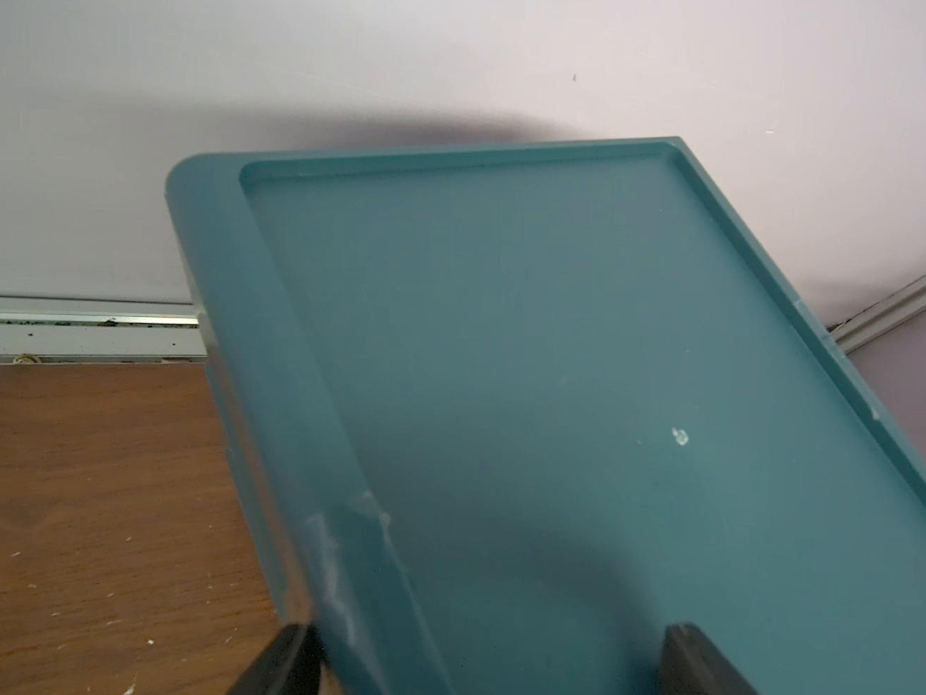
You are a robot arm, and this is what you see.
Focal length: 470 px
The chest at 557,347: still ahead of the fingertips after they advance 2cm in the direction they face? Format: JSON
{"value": true}
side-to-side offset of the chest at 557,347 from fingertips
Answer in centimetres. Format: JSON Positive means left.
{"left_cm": -1.6}
